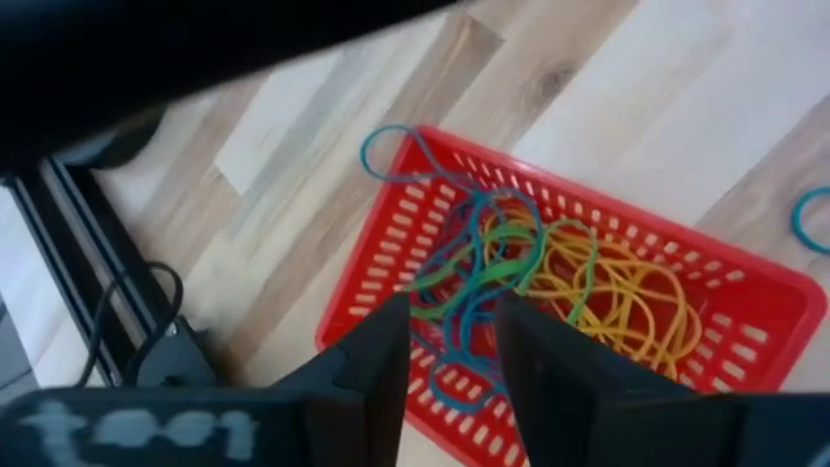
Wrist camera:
What move in the plane normal to the approach direction makes the tool tip face the red basket located at [761, 313] head-on? (Unit: centimeters)

Right by 11.2 centimetres; down by 2.0 centimetres

How far does the hand have to reach forward to get level with the red basket located at [761, 313]? (Unit: centimeters)

Roughly 3.4 centimetres

